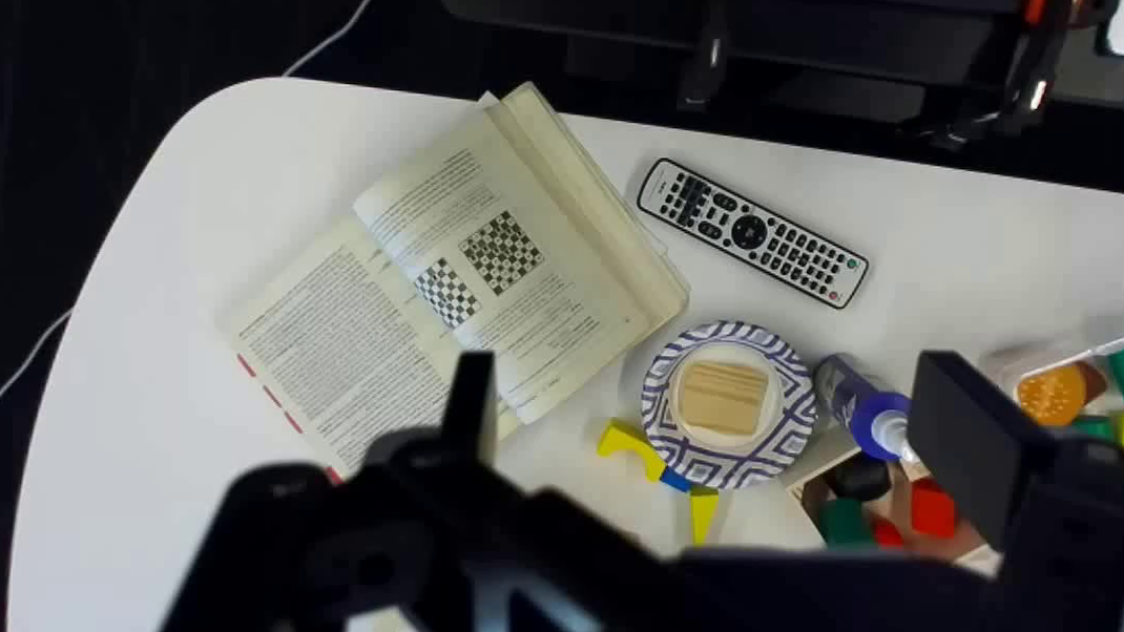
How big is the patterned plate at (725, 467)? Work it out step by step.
Actual size ~ 14.7 cm
Edge pixels: (642, 405), (814, 405)
Size in pixels = 814 - 642 = 172 px
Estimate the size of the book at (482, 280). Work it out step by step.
Actual size ~ 35.4 cm
Edge pixels: (293, 425), (609, 184)
Size in pixels = sqrt((609 - 293)**2 + (425 - 184)**2) = 397 px
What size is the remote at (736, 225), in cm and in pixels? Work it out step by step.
Actual size ~ 21.0 cm
Edge pixels: (645, 179), (859, 287)
Size in pixels = sqrt((859 - 645)**2 + (287 - 179)**2) = 240 px
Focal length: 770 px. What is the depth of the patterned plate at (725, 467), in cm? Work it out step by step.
Distance = focal length * actual size / size in pixels = 770 * 14.7 / 172 = 65.8 cm
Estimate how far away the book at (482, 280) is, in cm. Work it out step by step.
Distance = focal length * actual size / size in pixels = 770 * 35.4 / 397 = 68.7 cm
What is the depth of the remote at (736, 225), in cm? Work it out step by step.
Distance = focal length * actual size / size in pixels = 770 * 21.0 / 240 = 67.4 cm
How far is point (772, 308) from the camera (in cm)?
70.1
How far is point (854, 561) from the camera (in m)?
0.096
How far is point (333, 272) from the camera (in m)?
0.668
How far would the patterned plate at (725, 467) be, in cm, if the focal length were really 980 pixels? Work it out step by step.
Distance = focal length * actual size / size in pixels = 980 * 14.7 / 172 = 83.8 cm
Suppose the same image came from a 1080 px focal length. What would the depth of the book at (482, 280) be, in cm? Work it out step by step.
Distance = focal length * actual size / size in pixels = 1080 * 35.4 / 397 = 96.3 cm
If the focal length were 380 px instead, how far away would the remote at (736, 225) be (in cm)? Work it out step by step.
Distance = focal length * actual size / size in pixels = 380 * 21.0 / 240 = 33.2 cm
